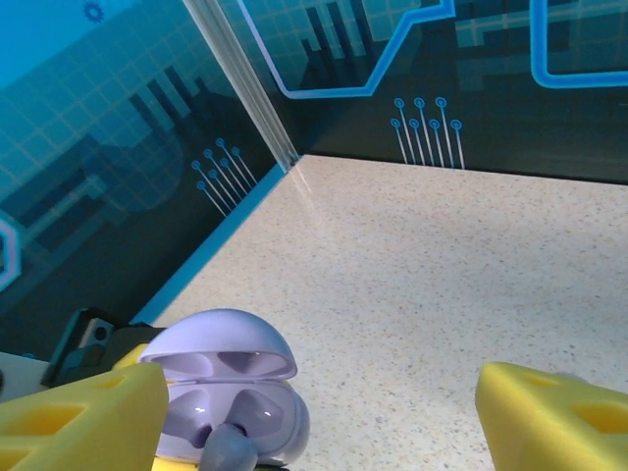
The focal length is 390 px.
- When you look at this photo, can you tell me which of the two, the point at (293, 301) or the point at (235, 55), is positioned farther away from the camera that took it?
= point at (235, 55)
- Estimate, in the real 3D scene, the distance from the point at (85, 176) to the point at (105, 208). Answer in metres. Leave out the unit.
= 0.064
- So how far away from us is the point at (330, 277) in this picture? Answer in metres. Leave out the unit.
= 0.606
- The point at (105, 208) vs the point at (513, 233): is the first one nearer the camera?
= no
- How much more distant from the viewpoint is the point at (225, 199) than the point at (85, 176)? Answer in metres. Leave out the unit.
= 0.209
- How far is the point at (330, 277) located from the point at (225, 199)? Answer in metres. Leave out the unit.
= 0.365
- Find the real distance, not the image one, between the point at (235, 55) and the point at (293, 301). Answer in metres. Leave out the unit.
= 0.513
